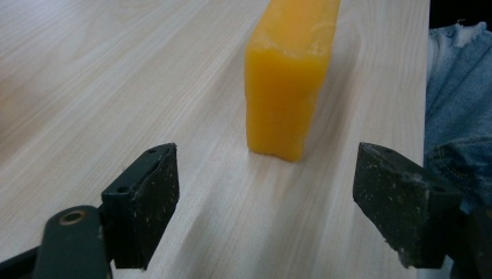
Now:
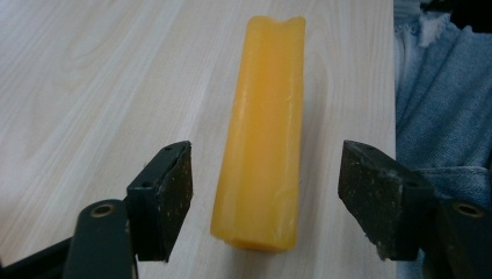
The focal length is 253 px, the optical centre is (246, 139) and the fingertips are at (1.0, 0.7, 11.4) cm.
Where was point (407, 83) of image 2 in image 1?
[440, 74]
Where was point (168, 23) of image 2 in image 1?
out of view
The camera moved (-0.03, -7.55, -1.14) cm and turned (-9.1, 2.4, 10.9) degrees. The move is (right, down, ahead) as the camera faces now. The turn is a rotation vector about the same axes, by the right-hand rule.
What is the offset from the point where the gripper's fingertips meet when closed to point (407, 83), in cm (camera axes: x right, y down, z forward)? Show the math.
Same point in image 1: (440, 74)
Lens distortion: small
Without the rotation = (440, 74) rotated by (9.1, -2.4, -10.9) degrees = (416, -5)
Disparity in y = -5 − 83 = -88 px
Pixels from centre = -5 − 139 = -144 px
Depth = (focal length × move down − pixels from centre × move ahead) / disparity = (253 × (-7.55) − (-144) × (-1.14)) / (-88) = (-1910.15 − 164.16) / (-88) = -2074.31 / (-88) = 23.6 cm
Right of the camera ≈ 15.3 cm
Down from the camera ≈ -5.3 cm
From the fingertips = (right, down, depth) − fingertips = (15.3, -5.3, 23.6) − (1.0, 0.7, 11.4) = (14.3, -6.0, 12.2) cm
Would the fingertips close on that exact spot? no
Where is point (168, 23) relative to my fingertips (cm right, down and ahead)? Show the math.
Same point in image 1: out of view, so can't triangulate
Depth ≈ 23.3 cm
Right of the camera = (x − centre x) × depth / focal length = (168 − 246) × 23.3 / 253 = -7.2 cm
Down from the camera = (y − centre y) × depth / focal length = (23 − 139) × 23.3 / 253 = -10.7 cm
From the fingertips = (right, down, depth) − fingertips = (-7.2, -10.7, 23.3) − (1.0, 0.7, 11.4) = (-8.2, -11.4, 11.9) cm
Would the fingertips close on that exact spot? no
